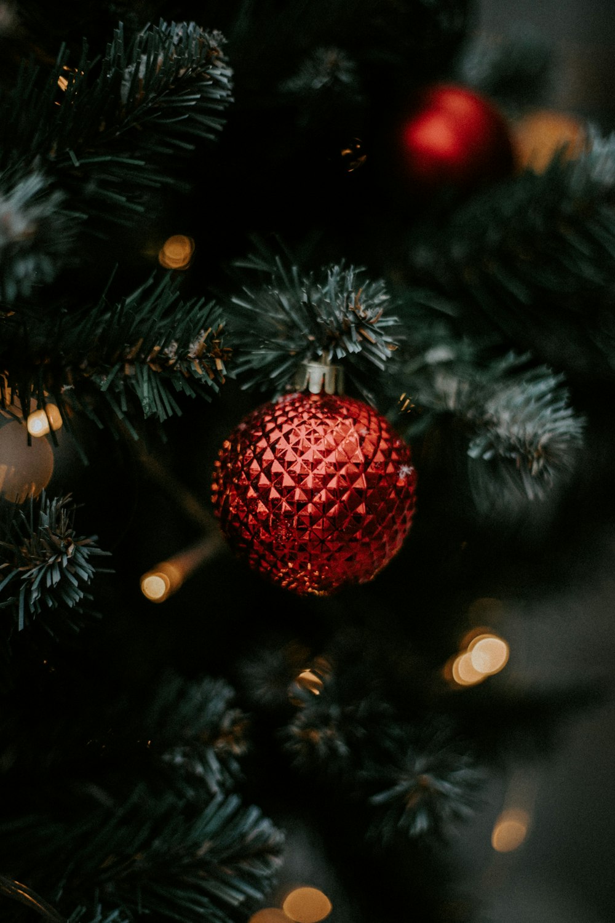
grip width for the red bauble at (315, 491) (meters):
0.056
the red bauble at (315, 491) depth value (meters):
0.208
